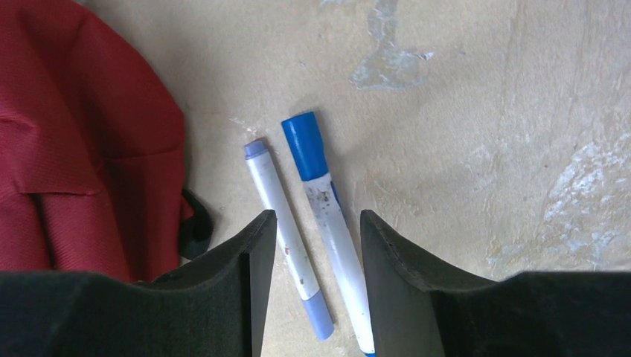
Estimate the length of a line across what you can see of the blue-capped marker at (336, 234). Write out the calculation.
Real size ≈ 1.4 cm
Endpoints: (322, 239), (348, 231)
Size in the image = sqrt((348 - 322)^2 + (239 - 231)^2) = 27 px
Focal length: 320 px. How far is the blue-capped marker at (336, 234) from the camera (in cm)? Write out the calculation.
Distance from the camera = focal length * real size / size in the image = 320 * 1.4 / 27 = 16.6 cm
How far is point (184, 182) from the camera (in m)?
0.187
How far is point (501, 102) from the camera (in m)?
0.144
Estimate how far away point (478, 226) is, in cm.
16.3
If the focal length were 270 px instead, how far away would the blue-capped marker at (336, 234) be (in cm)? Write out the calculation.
Distance from the camera = focal length * real size / size in the image = 270 * 1.4 / 27 = 14.0 cm
